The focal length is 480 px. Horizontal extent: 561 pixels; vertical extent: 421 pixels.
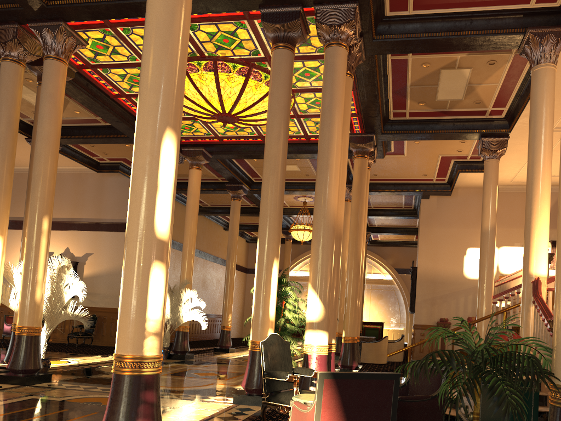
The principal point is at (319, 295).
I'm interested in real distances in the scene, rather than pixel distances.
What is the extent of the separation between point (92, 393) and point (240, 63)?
6.47 meters

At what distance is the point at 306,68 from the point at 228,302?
9.08 metres

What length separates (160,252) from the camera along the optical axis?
12.1ft

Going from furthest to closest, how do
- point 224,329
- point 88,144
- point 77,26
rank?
point 224,329, point 88,144, point 77,26

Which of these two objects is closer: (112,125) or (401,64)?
(401,64)

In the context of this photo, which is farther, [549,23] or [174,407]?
[549,23]

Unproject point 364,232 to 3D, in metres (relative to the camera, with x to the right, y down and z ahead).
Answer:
(1.20, -1.65, 12.53)

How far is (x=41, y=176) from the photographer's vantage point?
7772 mm

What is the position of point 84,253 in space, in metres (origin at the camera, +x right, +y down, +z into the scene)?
(-8.30, -1.49, 16.90)

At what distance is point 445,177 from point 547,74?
8.47 metres

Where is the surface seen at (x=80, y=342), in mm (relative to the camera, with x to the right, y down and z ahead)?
(-8310, 1643, 16693)

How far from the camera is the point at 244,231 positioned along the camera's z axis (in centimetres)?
2588

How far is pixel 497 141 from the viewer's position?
37.5 feet

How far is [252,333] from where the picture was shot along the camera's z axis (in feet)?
23.0

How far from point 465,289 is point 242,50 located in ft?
37.3

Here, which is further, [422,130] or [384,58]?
[422,130]

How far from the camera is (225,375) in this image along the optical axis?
1018cm

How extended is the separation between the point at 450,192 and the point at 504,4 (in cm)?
928

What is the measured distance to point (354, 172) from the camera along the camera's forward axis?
11.8 metres

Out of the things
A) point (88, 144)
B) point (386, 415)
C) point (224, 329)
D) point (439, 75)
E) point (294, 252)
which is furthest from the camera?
point (294, 252)

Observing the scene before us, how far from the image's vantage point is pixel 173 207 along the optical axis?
3.83 m

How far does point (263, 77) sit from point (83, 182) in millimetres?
10582

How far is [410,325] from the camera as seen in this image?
27.8 meters
